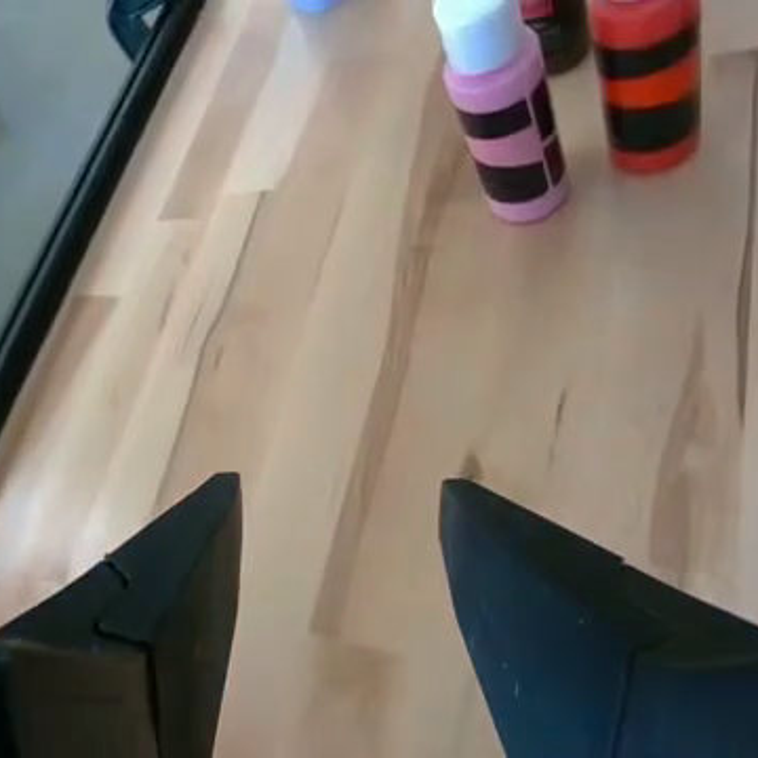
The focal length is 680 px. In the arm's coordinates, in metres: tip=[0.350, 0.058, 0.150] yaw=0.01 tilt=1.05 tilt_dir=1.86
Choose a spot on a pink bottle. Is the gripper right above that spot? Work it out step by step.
Pink bottle: at (491, 45)
Spot straight below the gripper: (511, 690)
Offset right in the image ≈ 0.048 m (as if seen from straight overhead; perspective puts the point's pixel left of the landing spot)
Offset up in the image ≈ 0.174 m
Image right, in the arm's axes = (cos(yaw), sin(yaw)) = (cos(0.01), sin(0.01)) = (1.000, 0.010)
Image up, in the arm's axes = (-sin(yaw), cos(yaw)) = (-0.010, 1.000)
Move = offset right × image right + offset up × image up = 0.048 × (1.000, 0.010) + 0.174 × (-0.010, 1.000) = (0.046, 0.174) m
New position = tip + move = (0.350, 0.058) + (0.046, 0.174) = (0.396, 0.232) m
Length of the move = √(0.046² + 0.174²) = 0.180 m
Lined up (within 0.02 m)? 0.180 ≥ 0.02, so no
